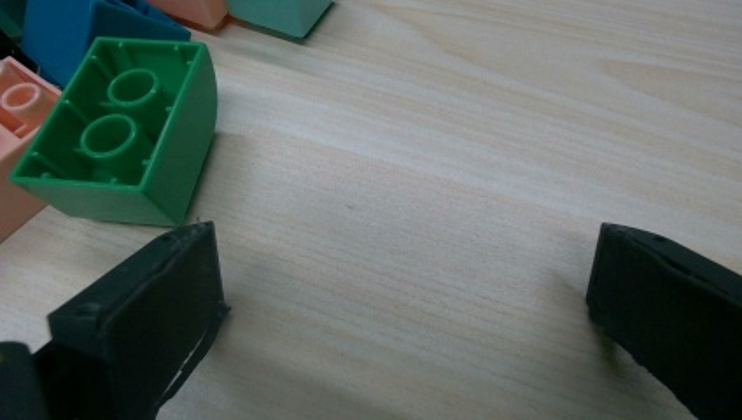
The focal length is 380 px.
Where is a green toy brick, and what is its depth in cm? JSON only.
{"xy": [123, 146], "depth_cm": 9.2}
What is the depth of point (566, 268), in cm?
10.1
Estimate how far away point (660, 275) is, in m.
0.065
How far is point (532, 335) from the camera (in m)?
0.093
